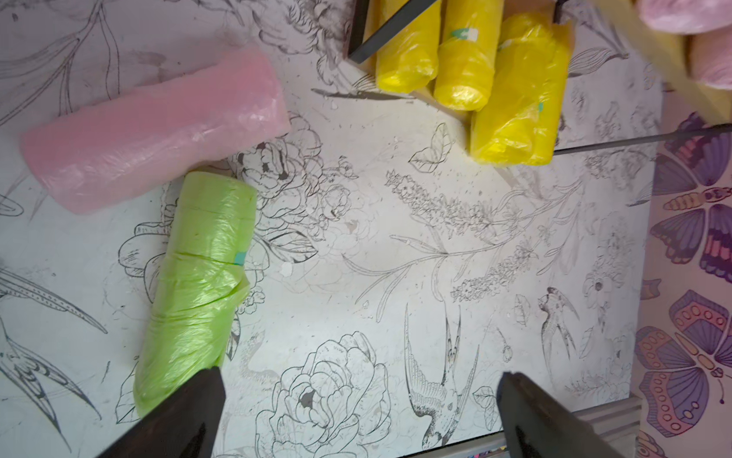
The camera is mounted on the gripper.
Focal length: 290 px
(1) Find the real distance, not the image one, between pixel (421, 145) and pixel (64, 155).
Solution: 27.9 cm.
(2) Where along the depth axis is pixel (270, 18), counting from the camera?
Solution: 23.7 cm.
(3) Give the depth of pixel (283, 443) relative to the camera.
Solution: 26.4 cm.
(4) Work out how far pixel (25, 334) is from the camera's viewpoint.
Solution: 18.1 cm.
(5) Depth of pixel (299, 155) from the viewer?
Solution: 25.5 cm.
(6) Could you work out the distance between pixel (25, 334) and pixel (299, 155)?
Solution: 20.8 cm.
